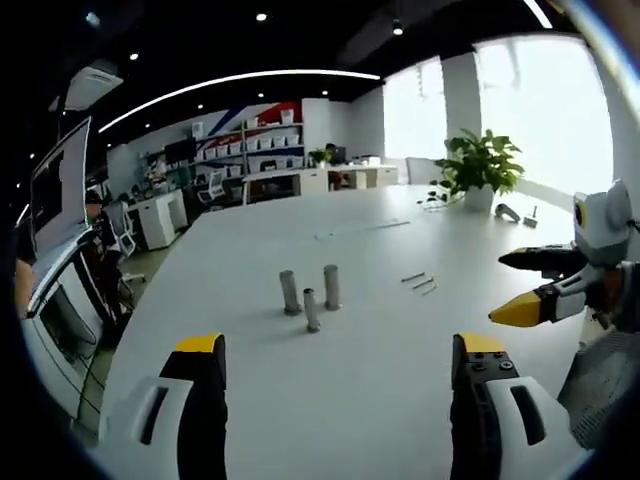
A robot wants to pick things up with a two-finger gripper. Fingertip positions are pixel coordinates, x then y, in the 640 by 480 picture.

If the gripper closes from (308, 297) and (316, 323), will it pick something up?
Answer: Yes

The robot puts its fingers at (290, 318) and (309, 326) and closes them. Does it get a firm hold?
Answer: No

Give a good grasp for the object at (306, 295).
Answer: [[295, 319], [325, 301]]

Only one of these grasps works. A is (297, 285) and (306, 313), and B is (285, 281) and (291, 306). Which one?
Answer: B

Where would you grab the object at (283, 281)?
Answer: [[273, 301], [305, 284]]

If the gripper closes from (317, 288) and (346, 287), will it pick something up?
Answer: Yes

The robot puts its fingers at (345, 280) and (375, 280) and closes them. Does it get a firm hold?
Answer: No

